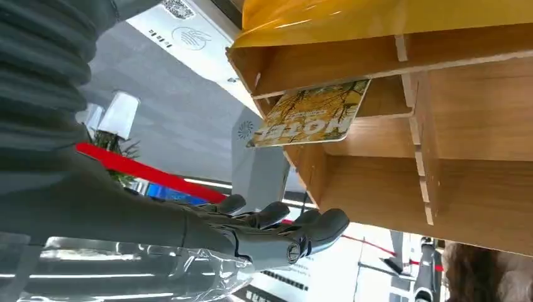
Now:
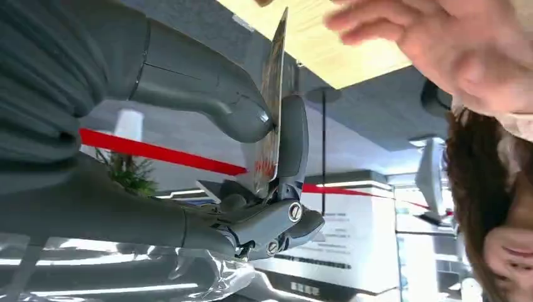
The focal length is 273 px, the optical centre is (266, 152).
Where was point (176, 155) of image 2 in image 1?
[166, 178]
